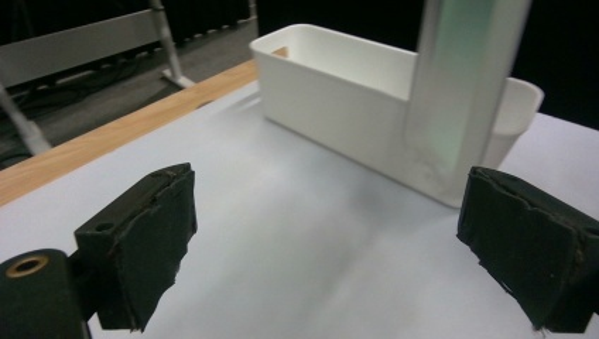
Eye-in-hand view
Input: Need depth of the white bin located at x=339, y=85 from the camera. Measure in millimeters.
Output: Maybe 286 millimeters.
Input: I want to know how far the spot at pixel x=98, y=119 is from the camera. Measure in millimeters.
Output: The spot at pixel x=98, y=119 sits about 1531 millimeters away.
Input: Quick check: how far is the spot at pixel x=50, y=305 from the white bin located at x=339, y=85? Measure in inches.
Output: Straight line: 10.6 inches.
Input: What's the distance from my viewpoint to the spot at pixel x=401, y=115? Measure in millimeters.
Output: Estimated at 260 millimeters.
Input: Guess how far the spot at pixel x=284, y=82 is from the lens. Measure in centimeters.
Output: Somewhere near 33.1 centimeters.
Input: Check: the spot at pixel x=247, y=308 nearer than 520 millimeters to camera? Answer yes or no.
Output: Yes
